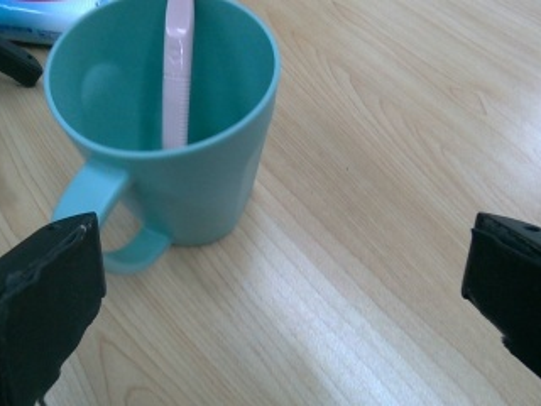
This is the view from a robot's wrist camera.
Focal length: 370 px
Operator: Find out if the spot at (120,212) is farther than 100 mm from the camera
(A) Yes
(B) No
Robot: (A) Yes
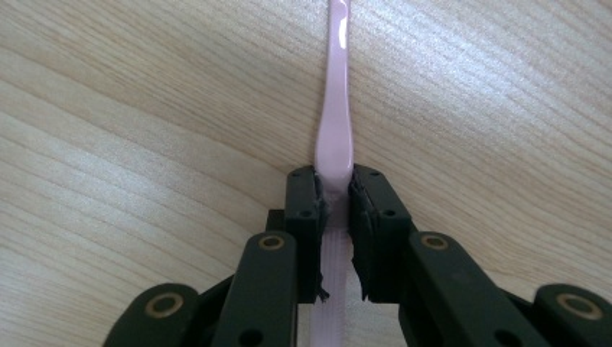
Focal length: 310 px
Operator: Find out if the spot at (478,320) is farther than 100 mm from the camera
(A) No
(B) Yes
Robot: (A) No
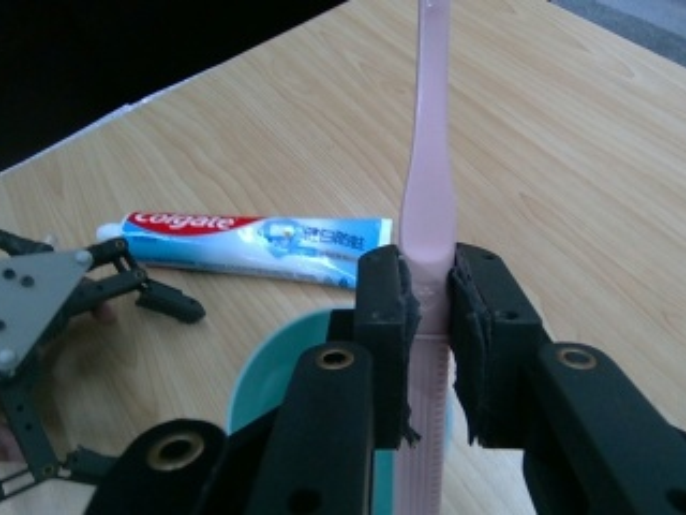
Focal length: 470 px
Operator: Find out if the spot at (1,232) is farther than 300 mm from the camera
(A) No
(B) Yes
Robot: (A) No
